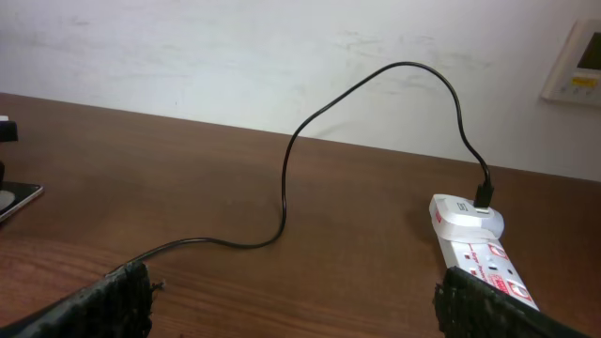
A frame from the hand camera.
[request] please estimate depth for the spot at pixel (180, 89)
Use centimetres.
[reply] It's 62.6 cm away.
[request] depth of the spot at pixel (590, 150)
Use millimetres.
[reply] It's 560 mm away.
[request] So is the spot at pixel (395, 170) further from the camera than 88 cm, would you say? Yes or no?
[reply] No
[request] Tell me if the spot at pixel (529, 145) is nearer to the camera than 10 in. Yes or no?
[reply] No
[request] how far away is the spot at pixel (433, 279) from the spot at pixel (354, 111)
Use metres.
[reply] Around 0.352 m.
